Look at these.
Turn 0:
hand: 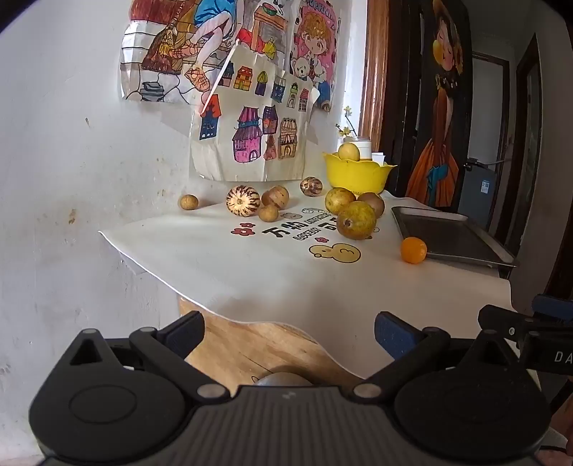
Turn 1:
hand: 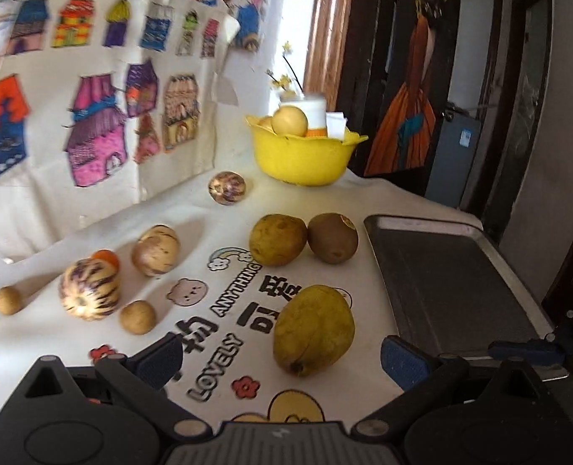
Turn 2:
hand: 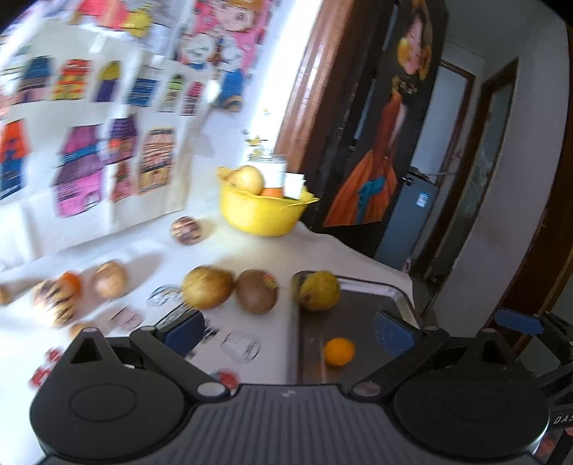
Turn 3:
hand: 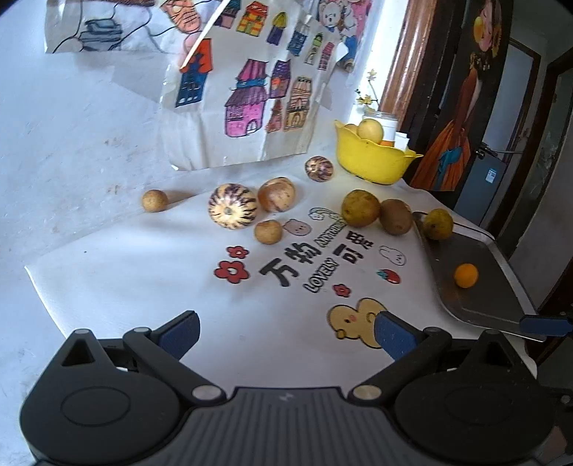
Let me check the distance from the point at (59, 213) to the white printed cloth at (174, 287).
13.4 centimetres
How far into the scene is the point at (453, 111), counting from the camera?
88.4 centimetres
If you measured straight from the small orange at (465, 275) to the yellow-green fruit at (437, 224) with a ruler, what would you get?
11.6 centimetres
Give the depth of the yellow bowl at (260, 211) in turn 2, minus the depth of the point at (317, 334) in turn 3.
28.1 centimetres
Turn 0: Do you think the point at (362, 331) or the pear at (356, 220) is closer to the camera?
the point at (362, 331)
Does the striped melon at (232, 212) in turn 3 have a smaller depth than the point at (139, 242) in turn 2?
yes
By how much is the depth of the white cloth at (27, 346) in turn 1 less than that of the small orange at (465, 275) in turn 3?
13.3 centimetres
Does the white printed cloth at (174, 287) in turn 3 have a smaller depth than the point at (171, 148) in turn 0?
yes
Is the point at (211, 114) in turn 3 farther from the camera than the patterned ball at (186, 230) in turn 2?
no
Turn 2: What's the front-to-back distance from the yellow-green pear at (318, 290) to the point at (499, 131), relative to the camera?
127.4 centimetres
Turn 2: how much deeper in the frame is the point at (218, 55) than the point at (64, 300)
18.4 centimetres
